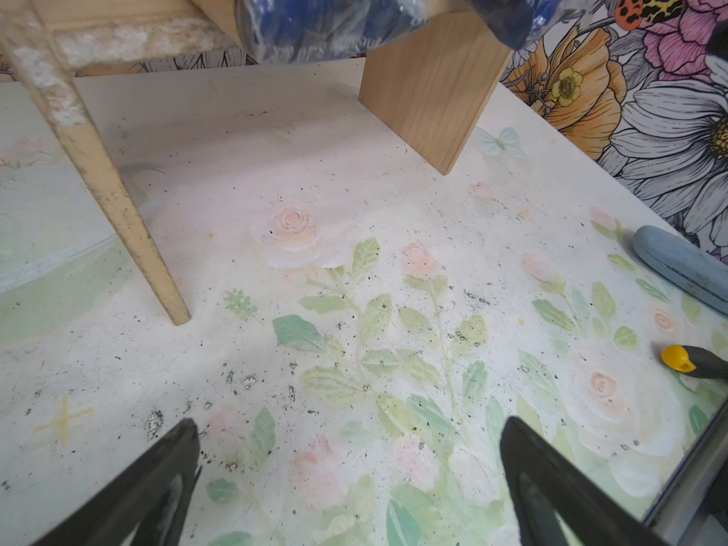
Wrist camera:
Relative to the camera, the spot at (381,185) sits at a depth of 0.415 meters.
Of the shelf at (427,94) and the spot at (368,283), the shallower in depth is the spot at (368,283).
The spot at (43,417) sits 0.212 meters from the camera.
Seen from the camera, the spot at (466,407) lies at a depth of 0.286 meters.
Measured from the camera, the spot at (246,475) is 0.223 meters away.
